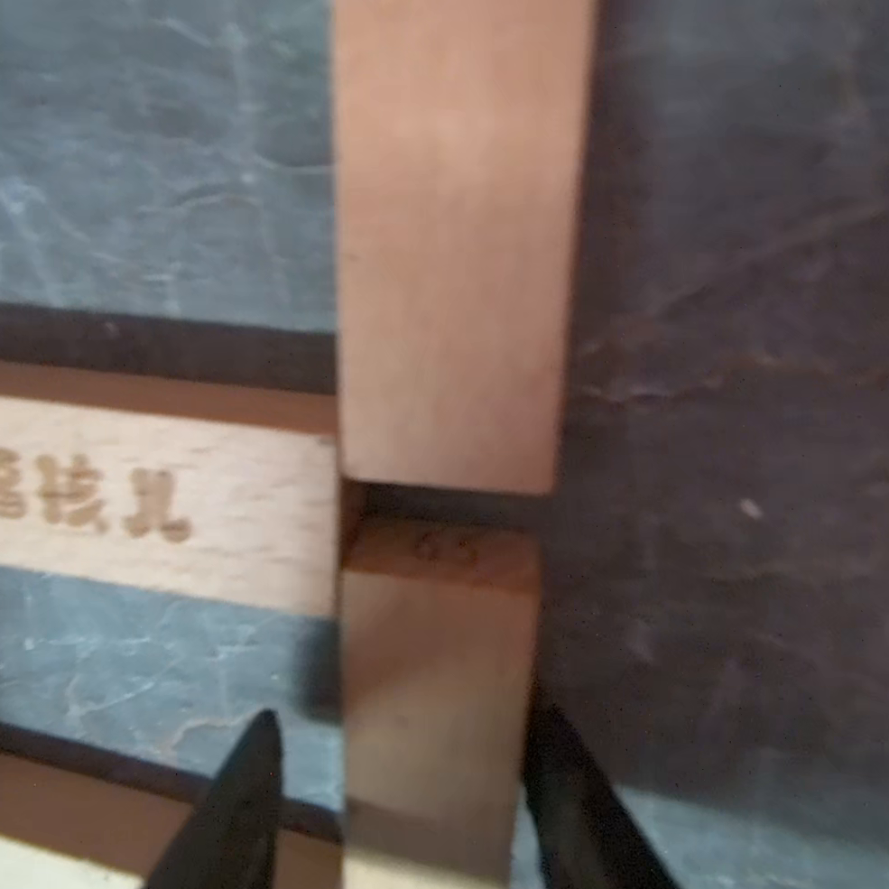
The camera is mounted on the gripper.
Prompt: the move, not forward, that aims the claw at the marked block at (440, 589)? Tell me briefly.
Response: About 0.5 cm to the right and 3.6 cm up.

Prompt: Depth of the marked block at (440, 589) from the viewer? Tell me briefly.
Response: Approximately 7.5 cm.

